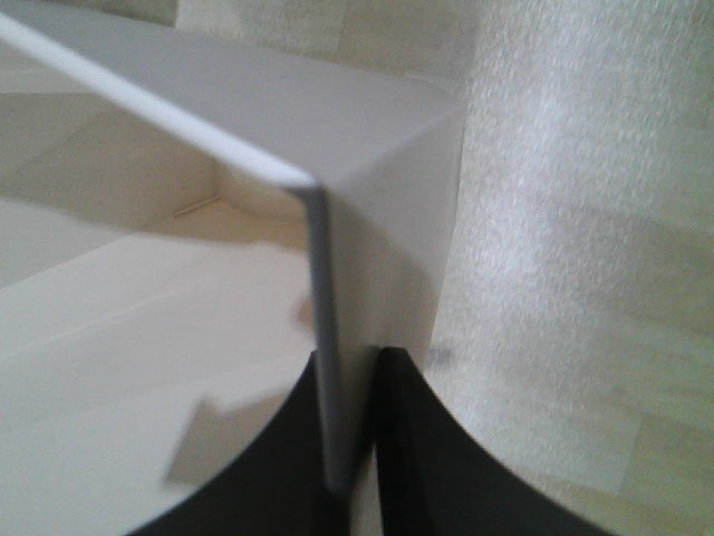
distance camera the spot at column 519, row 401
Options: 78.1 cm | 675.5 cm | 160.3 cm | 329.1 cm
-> 78.1 cm
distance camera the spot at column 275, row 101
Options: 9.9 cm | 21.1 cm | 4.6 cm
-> 9.9 cm
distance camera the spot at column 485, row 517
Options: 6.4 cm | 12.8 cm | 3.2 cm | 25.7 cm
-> 6.4 cm
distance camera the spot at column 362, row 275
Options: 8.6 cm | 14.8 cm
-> 8.6 cm
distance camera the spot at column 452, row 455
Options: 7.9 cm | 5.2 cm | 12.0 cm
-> 7.9 cm
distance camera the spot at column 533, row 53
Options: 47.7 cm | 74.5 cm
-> 74.5 cm
